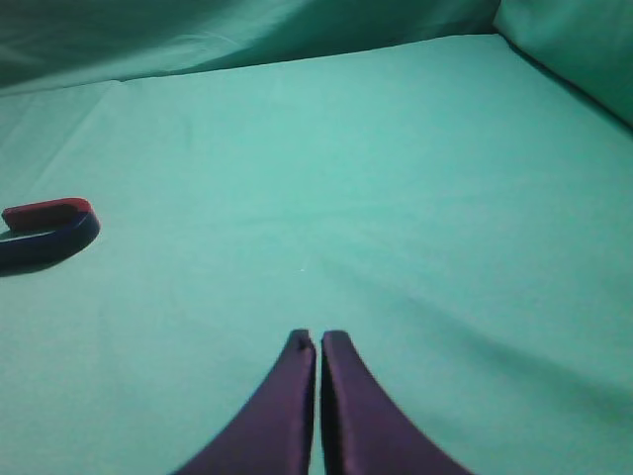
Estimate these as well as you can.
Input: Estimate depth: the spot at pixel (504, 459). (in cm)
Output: Around 23.7 centimeters.
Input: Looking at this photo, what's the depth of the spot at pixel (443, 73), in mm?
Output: Around 598 millimeters.
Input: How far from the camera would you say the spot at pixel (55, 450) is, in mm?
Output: Around 266 millimeters.
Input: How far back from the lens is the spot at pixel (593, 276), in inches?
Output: Around 12.6 inches.
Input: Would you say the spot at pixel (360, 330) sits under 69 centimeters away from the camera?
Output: Yes.
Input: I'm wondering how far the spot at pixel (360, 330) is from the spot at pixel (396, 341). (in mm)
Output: Around 24 millimeters.
